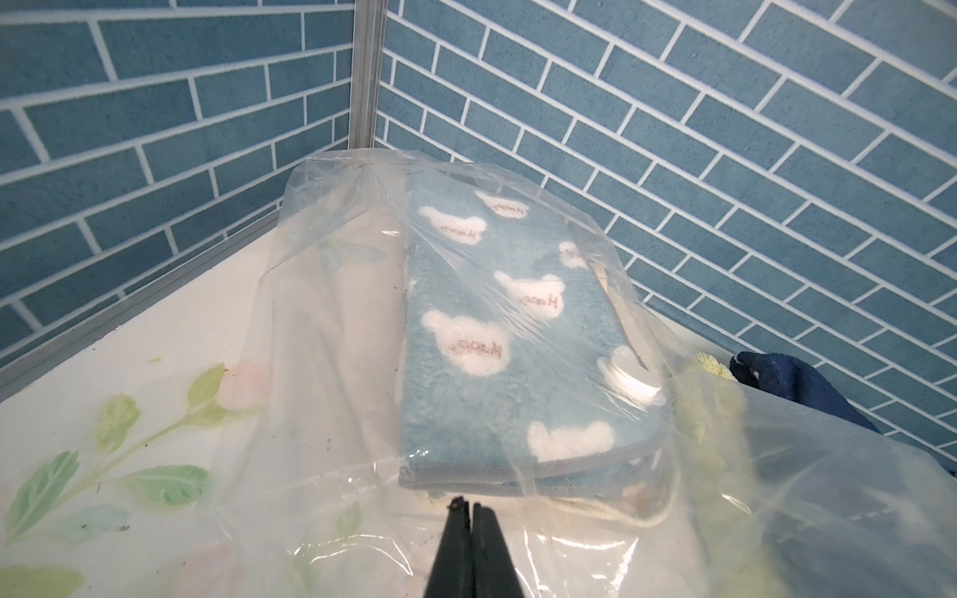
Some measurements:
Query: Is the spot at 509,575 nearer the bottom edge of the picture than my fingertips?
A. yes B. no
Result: A
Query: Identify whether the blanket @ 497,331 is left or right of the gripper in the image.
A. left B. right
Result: B
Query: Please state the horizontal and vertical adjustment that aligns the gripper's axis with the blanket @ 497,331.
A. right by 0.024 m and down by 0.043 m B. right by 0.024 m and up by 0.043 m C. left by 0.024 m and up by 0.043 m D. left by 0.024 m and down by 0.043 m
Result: A
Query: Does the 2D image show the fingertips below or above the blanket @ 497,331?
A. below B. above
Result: A
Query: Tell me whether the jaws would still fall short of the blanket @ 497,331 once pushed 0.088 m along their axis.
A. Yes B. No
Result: A
